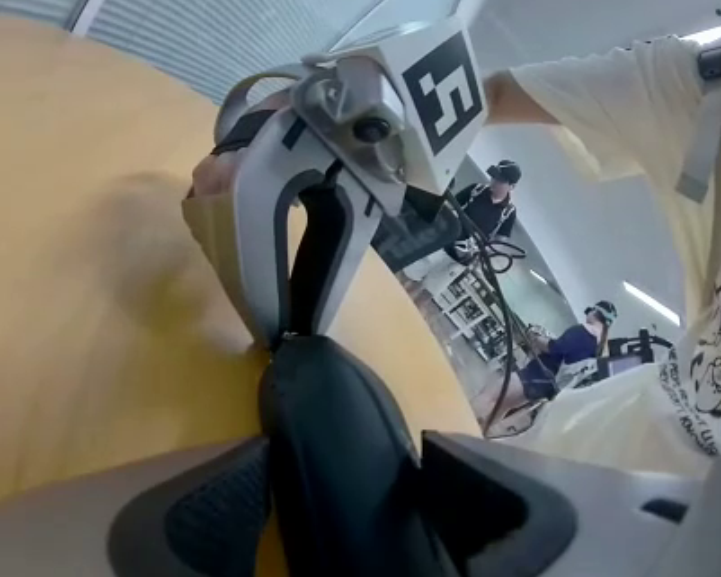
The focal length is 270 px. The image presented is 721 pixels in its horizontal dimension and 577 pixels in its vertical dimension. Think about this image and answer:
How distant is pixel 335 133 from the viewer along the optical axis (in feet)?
0.420

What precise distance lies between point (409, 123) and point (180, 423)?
181 mm

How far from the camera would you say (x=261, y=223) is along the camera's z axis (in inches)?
4.68

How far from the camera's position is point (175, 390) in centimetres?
10.2

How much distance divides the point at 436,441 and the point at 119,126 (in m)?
0.345

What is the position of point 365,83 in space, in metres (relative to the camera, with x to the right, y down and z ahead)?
(0.003, -0.095, 0.110)

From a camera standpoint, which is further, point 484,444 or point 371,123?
point 371,123

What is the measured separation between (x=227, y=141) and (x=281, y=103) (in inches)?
1.31

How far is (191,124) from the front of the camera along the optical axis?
0.312 metres

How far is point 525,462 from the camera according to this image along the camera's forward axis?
0.058 metres

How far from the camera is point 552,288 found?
3.921 m

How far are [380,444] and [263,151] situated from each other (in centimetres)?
13.2

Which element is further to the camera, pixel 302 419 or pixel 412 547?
pixel 302 419

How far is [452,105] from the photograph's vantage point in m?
0.136

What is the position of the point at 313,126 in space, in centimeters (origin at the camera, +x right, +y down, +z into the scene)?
(-2.2, -7.9, 12.1)

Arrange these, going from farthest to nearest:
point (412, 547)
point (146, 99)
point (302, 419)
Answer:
point (146, 99) > point (302, 419) > point (412, 547)

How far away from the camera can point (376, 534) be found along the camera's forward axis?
0.222 feet

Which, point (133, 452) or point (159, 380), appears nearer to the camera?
point (133, 452)

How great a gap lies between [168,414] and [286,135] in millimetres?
137

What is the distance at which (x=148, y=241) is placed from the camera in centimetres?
14.1

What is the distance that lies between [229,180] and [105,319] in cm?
8.5

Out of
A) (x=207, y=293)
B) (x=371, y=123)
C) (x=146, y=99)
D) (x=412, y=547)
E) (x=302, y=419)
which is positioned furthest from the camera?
(x=146, y=99)

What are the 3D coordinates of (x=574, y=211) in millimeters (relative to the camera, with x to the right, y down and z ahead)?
(3392, -1269, 3672)
